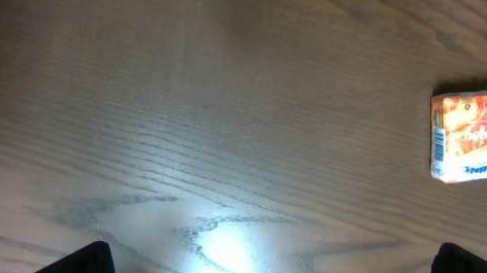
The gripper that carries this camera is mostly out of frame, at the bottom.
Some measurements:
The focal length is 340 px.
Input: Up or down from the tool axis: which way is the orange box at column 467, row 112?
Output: down
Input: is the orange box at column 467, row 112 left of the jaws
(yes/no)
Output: No.
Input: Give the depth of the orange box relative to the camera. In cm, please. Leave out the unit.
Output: 27.4
